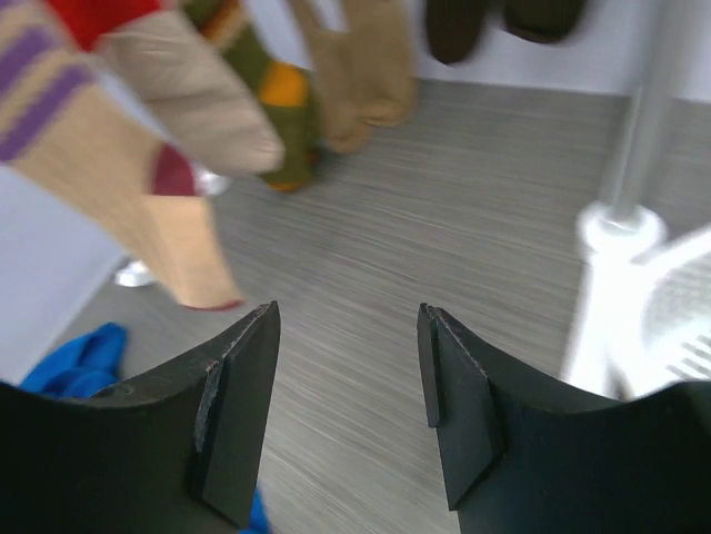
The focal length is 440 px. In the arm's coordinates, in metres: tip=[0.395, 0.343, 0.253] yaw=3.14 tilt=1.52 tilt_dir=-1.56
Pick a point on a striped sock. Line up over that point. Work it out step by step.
Striped sock: pixel (64, 136)
Going straight down, the gripper lands at: (457, 467)
Offset right in the picture ≈ -0.162 m
Offset up in the picture ≈ 0.130 m
Picture right, in the arm's axes = (cos(yaw), sin(yaw)) = (cos(3.14), sin(3.14)) = (-1.000, 0.002)
Picture up, in the arm's axes = (-sin(yaw), cos(yaw)) = (-0.002, -1.000)
Move = offset right × picture right + offset up × picture up = -0.162 × (-1.000, 0.002) + 0.130 × (-0.002, -1.000) = (0.162, -0.130) m
New position = tip + move = (0.395, 0.343) + (0.162, -0.130) = (0.557, 0.213) m
Distance to move = √(0.162² + (-0.130)²) = 0.208 m
Lined up to begin with (within 0.02 m)? 0.208 ≥ 0.02, so no
